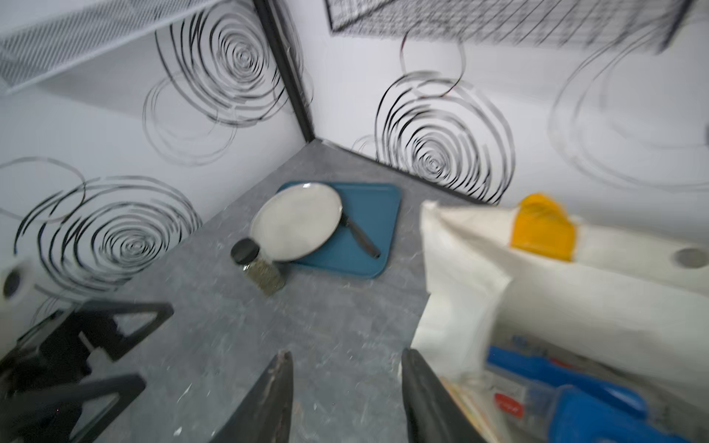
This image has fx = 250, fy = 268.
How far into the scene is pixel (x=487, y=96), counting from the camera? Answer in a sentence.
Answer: Along the camera's viewing axis, pixel (x=487, y=96) is 15.4 inches out.
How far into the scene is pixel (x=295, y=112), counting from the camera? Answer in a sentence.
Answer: Along the camera's viewing axis, pixel (x=295, y=112) is 29.8 inches out.
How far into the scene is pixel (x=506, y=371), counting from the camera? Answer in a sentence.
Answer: Along the camera's viewing axis, pixel (x=506, y=371) is 10.6 inches out.
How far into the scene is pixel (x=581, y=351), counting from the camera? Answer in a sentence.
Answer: Along the camera's viewing axis, pixel (x=581, y=351) is 8.8 inches out.
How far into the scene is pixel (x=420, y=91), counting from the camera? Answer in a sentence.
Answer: Along the camera's viewing axis, pixel (x=420, y=91) is 18.6 inches out.
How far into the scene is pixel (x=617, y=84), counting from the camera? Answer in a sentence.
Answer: Along the camera's viewing axis, pixel (x=617, y=84) is 11.2 inches out.
